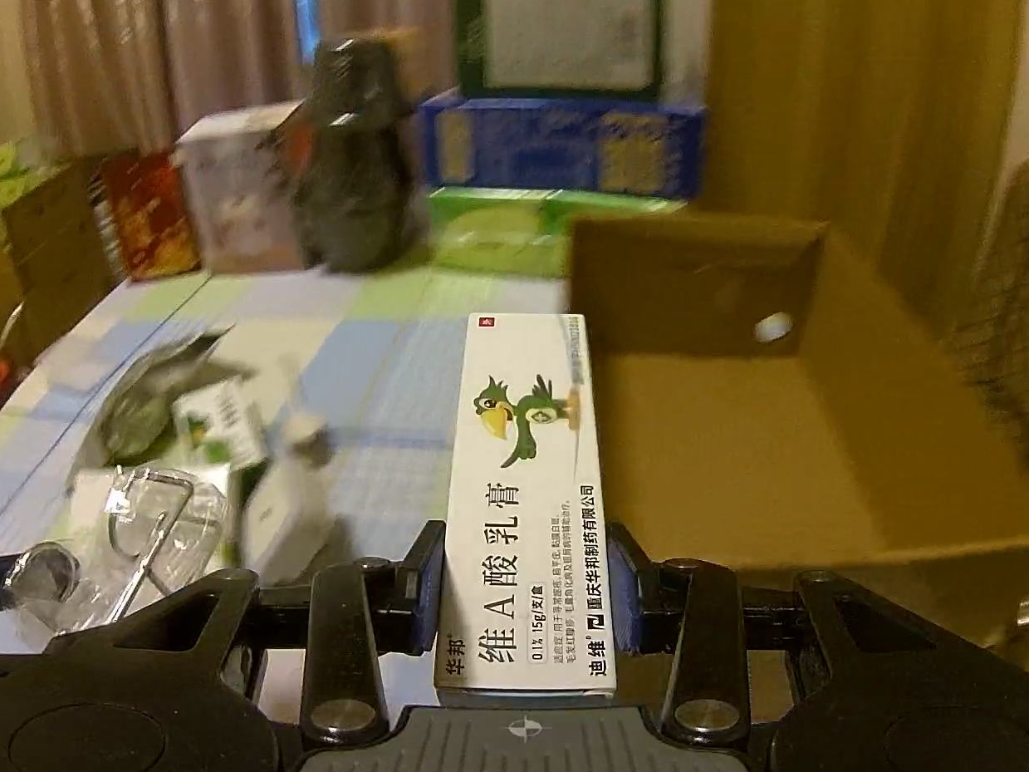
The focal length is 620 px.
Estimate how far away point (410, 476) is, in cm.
40.4
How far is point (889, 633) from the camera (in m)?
0.071
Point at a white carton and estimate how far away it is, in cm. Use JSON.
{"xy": [523, 624], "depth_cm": 11.5}
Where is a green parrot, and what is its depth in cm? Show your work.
Position in the image: (495, 410)
Opposite edges: (485, 429), (554, 397)
Size in the image = √((554 − 485)² + (429 − 397)²) = 76 px
True size ≈ 1.9 cm
Distance = focal length × true size ÷ size in the image = 620 × 1.9 ÷ 76 = 15.5 cm
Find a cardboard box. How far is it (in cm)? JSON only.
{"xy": [536, 144], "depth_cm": 55.5}
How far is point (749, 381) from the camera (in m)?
0.480
